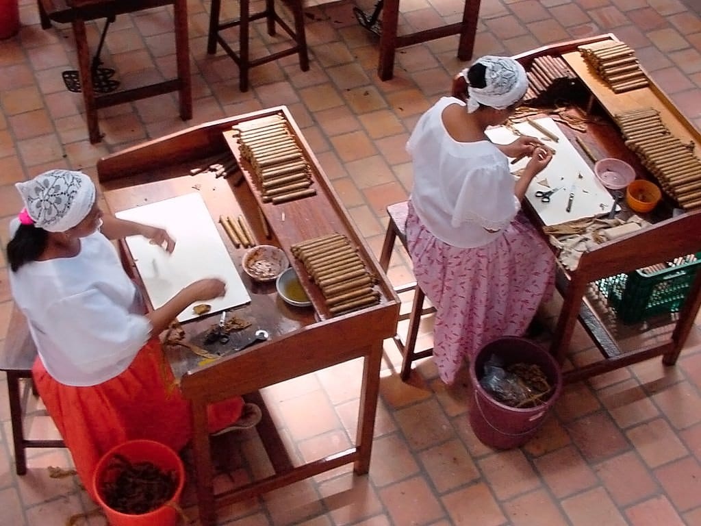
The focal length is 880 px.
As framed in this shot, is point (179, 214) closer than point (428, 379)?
Yes

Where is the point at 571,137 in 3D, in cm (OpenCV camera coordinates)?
(98, -56, 390)

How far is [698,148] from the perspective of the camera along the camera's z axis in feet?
12.2

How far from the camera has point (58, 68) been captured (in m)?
5.48

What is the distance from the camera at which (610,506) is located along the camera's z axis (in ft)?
12.0

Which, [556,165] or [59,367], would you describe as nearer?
[59,367]

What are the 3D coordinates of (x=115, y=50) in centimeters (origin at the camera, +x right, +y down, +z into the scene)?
(-152, -137, 566)

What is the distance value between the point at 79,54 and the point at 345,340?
2.61 metres

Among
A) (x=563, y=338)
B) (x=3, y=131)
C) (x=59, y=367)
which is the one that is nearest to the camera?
(x=59, y=367)

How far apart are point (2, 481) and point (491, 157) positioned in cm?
237

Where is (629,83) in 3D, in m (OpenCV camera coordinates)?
(1.26, -0.81, 3.97)

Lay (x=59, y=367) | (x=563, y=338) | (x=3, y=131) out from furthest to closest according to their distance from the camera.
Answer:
1. (x=3, y=131)
2. (x=563, y=338)
3. (x=59, y=367)

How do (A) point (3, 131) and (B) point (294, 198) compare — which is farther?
(A) point (3, 131)

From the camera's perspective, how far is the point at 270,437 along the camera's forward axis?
379 cm

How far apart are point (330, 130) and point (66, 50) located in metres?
1.83

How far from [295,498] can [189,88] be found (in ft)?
8.58

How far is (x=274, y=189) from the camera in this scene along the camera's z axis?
3.41 metres

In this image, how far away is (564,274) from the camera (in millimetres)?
3840

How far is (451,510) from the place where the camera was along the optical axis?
3621mm

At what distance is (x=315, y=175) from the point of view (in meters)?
3.51

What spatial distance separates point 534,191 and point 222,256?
1.29 m

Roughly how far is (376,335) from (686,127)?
1.77m

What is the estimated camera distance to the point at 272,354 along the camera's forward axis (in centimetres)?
290
